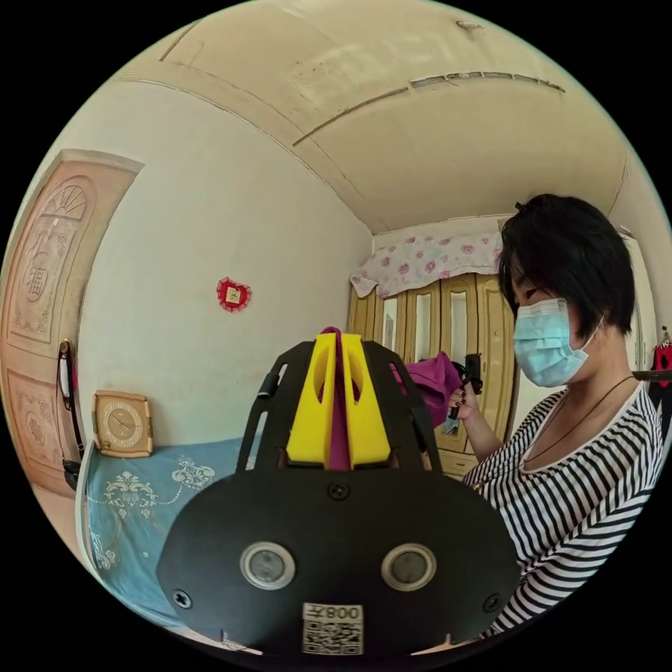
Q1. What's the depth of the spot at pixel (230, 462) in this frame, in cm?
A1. 109.0

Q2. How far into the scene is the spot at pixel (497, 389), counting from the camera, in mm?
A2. 1620

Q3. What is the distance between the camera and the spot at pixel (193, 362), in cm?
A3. 122.4

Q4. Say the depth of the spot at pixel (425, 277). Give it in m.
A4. 2.072

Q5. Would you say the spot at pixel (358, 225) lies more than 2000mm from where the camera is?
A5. Yes

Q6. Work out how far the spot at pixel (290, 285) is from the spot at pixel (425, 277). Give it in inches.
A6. 59.6

